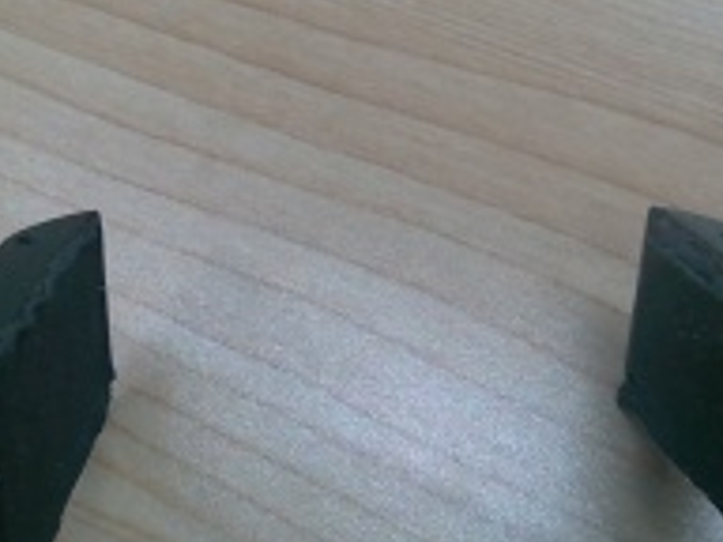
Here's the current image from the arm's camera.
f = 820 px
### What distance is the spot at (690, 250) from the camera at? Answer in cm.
Its depth is about 8.4cm.

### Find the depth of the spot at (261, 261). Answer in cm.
The depth is 11.8cm.

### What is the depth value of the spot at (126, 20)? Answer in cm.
The camera is 13.9cm from the spot at (126, 20).

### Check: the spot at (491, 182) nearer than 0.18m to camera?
Yes

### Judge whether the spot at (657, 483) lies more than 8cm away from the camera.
Yes

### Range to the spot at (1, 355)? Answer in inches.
Approximately 2.6in.

